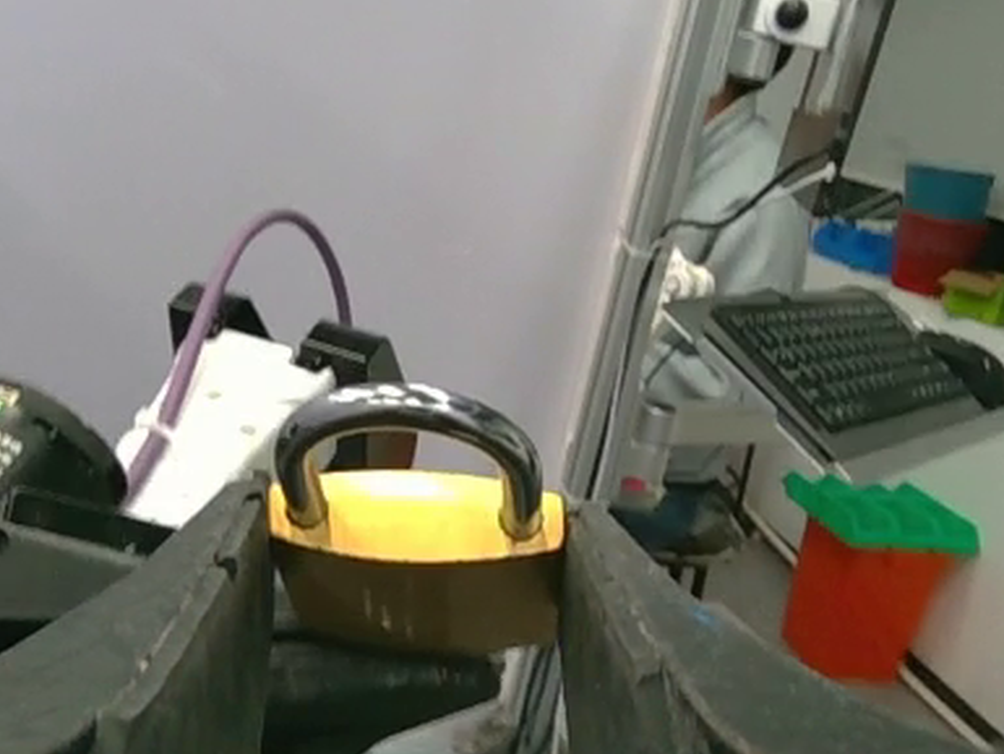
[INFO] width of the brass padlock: 34 mm
